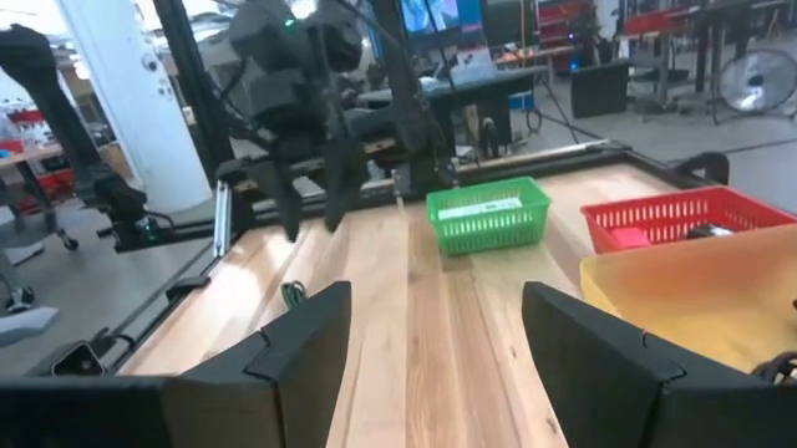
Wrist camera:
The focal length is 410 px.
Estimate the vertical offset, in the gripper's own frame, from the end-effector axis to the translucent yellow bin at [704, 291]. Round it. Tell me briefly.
It's 12 cm down.
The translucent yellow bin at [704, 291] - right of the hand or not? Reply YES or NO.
YES.
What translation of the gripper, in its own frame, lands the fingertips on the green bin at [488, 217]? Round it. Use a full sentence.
Move the gripper 10 cm right, 11 cm down and 37 cm forward.
